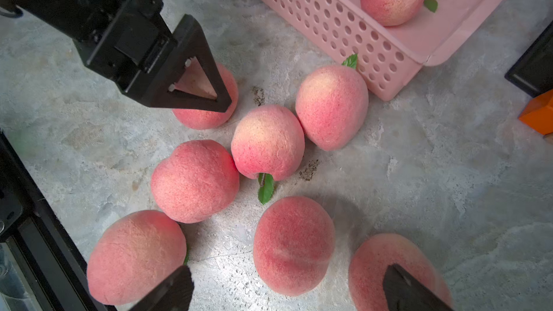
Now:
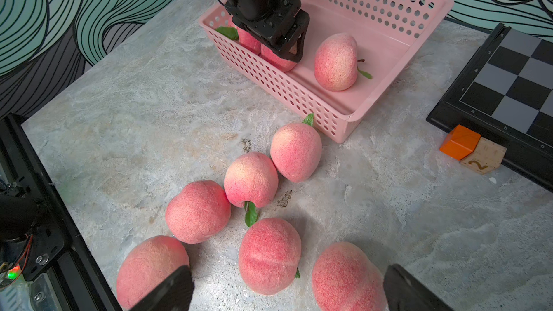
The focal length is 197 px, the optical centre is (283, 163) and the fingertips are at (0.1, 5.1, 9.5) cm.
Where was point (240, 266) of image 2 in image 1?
[255, 258]
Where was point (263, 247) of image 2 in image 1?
[292, 241]
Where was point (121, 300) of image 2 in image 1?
[95, 296]
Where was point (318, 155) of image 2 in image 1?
[364, 115]
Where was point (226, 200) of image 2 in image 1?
[235, 170]
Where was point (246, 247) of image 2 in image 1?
[266, 238]
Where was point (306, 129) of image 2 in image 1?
[353, 75]
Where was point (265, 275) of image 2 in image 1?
[294, 279]
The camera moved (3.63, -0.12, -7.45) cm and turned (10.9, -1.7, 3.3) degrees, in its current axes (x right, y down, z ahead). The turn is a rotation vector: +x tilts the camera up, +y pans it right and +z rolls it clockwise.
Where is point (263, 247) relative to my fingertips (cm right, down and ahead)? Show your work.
In image 1: (292, 241)
Lens distortion: small
Corrected for the turn = (292, 241) rotated by (-10.9, 1.7, -3.3) degrees = (305, 288)
Disparity in x = 305 − 263 = 42 px
Pixels from centre = 305 − 283 = 22 px
Depth = (focal length × move right − pixels from centre × move ahead) ÷ disparity = (197 × 3.63 − 22 × (-7.45)) ÷ 42 = (715.11 − (-163.9)) ÷ 42 = 879.01 ÷ 42 = 20.9 cm
Right of the camera ≈ -2.1 cm
Down from the camera ≈ 8.3 cm
Offset = (right, down, depth) − fingertips = (-2.1, 8.3, 20.9) − (0.1, 5.1, 9.5) = (-2.2, 3.2, 11.4) cm
Would the fingertips close on that exact spot? no
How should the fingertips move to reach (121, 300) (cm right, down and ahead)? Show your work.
In image 1: (95, 296)
Lens distortion: small
Corrected for the turn = (95, 296) rotated by (-10.9, 1.7, -3.3) degrees = (85, 367)
Disparity in y = 367 − 300 = 67 px
Pixels from centre = 367 − 163 = 204 px
Depth = (focal length × move down − pixels from centre × move ahead) ÷ disparity = (197 × (-0.12) − 204 × (-7.45)) ÷ 67 = (-23.64 − (-1519.8)) ÷ 67 = 1496.16 ÷ 67 = 22.3 cm
Right of the camera ≈ -18.4 cm
Down from the camera ≈ 14.4 cm
Offset = (right, down, depth) − fingertips = (-18.4, 14.4, 22.3) − (0.1, 5.1, 9.5) = (-18.5, 9.3, 12.8) cm
Would the fingertips close on that exact spot? no
